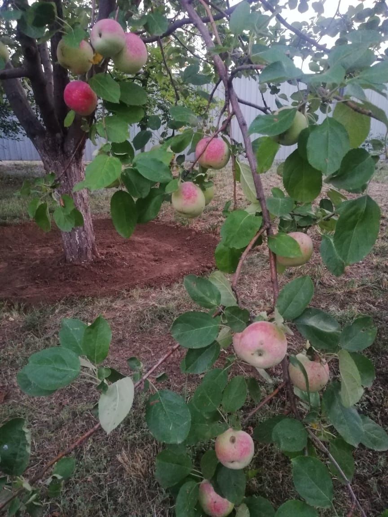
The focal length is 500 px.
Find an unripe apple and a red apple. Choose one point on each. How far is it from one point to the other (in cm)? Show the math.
Unripe apple: pixel (261, 344), depth ≈ 63.3 cm
Red apple: pixel (131, 54), depth ≈ 82.7 cm
Difference in the image plane ≈ 48.1 cm
Depth difference = 82.7 − 63.3 = 19.4 cm
Distance = √(difference in the image plane² + depth difference²) = √(48.1² + 19.4²) = 51.9 cm
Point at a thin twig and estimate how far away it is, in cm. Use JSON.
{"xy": [169, 72], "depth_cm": 114.9}
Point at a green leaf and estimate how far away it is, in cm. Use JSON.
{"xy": [357, 229], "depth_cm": 63.3}
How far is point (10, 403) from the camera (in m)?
1.348
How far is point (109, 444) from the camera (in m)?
1.223
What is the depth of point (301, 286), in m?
0.655
